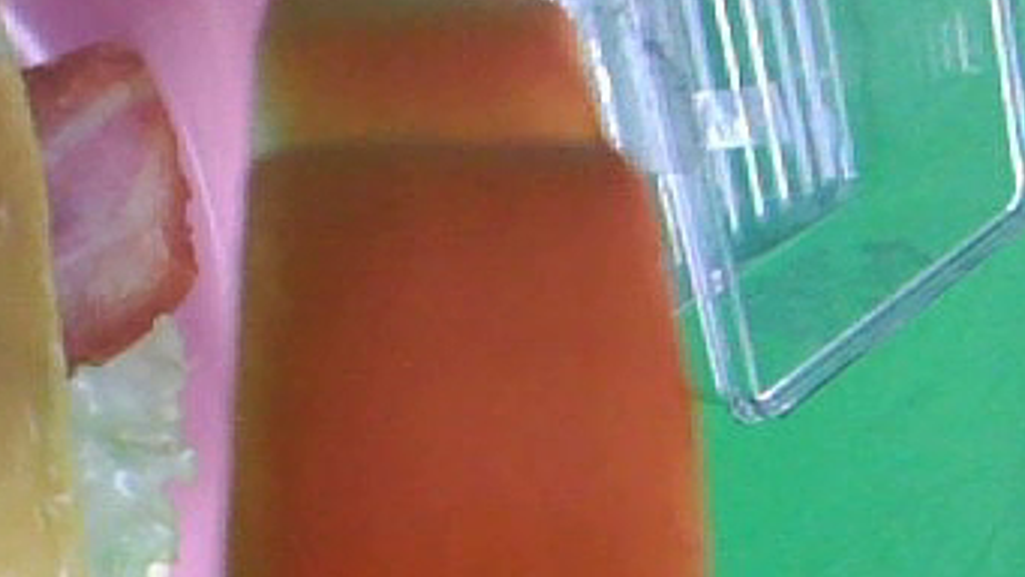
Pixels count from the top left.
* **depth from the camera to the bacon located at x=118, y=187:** 21 centimeters
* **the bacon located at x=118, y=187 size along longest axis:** 4 centimeters
